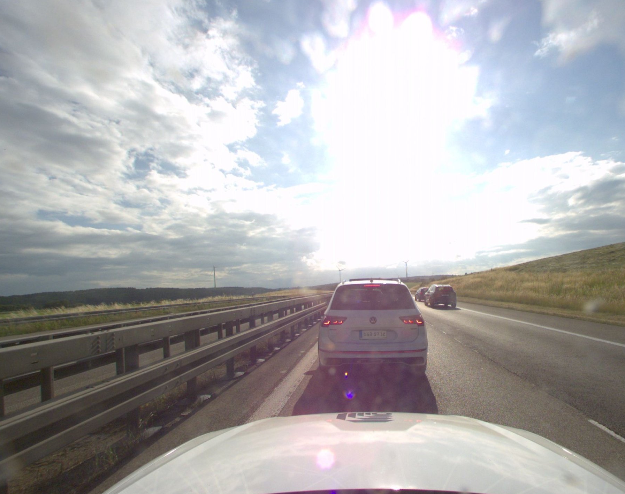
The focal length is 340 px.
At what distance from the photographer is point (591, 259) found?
5096cm

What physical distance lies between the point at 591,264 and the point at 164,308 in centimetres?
5564

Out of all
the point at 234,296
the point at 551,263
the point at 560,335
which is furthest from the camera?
the point at 551,263

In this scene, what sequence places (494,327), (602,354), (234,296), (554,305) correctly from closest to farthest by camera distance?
1. (602,354)
2. (494,327)
3. (554,305)
4. (234,296)

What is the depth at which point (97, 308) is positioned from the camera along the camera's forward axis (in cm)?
2240

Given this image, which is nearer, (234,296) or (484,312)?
(484,312)

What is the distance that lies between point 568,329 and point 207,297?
33.6 m

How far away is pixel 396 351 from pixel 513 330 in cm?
759

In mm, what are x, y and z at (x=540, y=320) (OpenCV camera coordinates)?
(9625, 3028, 12847)

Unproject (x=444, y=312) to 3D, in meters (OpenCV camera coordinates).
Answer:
(7.63, 3.68, 18.35)

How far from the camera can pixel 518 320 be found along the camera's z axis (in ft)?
43.3

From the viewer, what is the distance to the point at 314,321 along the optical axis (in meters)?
16.2

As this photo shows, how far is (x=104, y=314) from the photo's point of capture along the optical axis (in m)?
22.5

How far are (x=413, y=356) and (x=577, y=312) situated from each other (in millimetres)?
17180

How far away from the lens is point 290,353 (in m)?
7.84

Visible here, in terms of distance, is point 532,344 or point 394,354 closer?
point 394,354

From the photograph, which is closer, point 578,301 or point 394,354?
point 394,354

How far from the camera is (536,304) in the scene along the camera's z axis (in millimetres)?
22682

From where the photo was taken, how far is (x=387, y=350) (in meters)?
4.80

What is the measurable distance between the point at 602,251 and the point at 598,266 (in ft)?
83.3

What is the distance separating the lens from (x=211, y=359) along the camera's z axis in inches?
189

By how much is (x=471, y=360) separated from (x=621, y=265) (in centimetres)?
4654

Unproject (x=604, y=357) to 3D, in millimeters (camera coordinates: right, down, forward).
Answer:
(5947, 2188, 5929)
